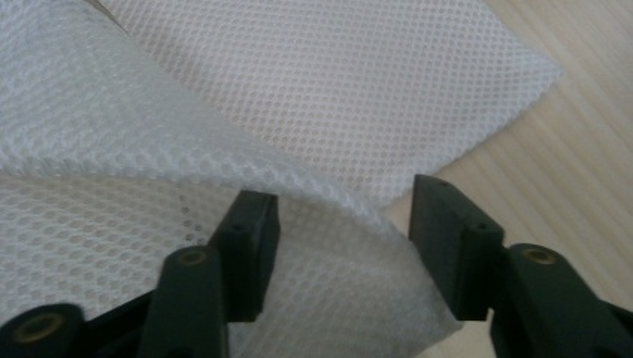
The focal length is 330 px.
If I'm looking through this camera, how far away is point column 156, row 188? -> Along the camera's viewing axis, point column 156, row 188 is 11.5 centimeters out.
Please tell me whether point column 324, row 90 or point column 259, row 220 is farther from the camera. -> In terms of distance to the camera, between point column 324, row 90 and point column 259, row 220 the larger belongs to point column 324, row 90.
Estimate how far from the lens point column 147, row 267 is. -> The camera sees point column 147, row 267 at a depth of 10.2 centimeters.
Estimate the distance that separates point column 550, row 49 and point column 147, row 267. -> Going straight from point column 550, row 49 to point column 147, row 267 covers 20.2 centimeters.
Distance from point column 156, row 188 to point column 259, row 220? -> Point column 259, row 220 and point column 156, row 188 are 5.9 centimeters apart.
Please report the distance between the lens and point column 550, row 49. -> Point column 550, row 49 lies at roughly 16.0 centimeters from the camera.
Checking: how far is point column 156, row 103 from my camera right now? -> The distance from the camera to point column 156, row 103 is 8.6 centimeters.
